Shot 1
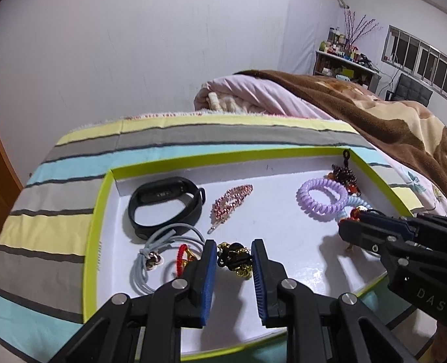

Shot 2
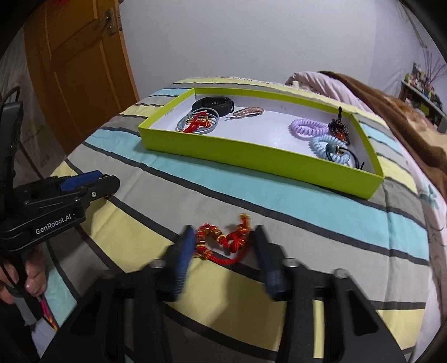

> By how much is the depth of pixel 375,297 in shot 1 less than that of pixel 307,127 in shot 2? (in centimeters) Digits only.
11.1
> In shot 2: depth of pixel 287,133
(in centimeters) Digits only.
20.7
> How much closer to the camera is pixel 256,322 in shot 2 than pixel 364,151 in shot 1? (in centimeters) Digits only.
19.6
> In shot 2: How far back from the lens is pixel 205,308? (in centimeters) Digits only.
9.3
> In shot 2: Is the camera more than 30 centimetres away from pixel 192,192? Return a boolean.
False
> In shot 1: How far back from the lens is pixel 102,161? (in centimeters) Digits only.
22.0
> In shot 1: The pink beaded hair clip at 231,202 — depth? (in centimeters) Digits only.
17.6
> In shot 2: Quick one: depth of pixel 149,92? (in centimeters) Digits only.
112.4
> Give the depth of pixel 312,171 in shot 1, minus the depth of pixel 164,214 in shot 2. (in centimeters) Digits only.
8.0
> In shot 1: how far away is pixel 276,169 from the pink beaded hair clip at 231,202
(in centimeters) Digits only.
6.9
